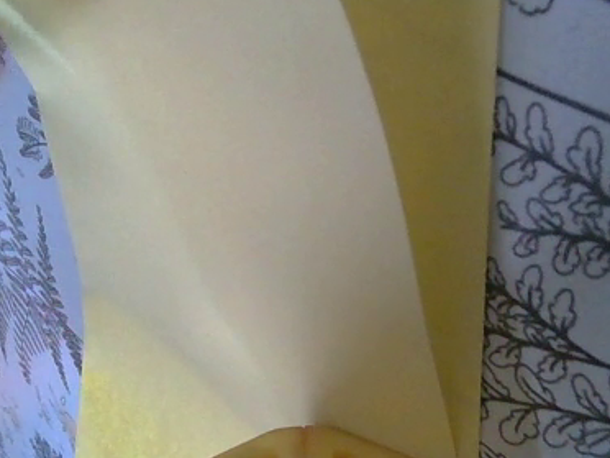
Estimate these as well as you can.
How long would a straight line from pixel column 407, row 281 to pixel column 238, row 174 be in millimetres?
28 millimetres
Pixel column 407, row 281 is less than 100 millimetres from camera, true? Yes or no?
yes
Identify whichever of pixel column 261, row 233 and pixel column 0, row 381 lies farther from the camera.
pixel column 0, row 381
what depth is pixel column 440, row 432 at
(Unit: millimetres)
73 millimetres
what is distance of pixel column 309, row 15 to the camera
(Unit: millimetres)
65 millimetres
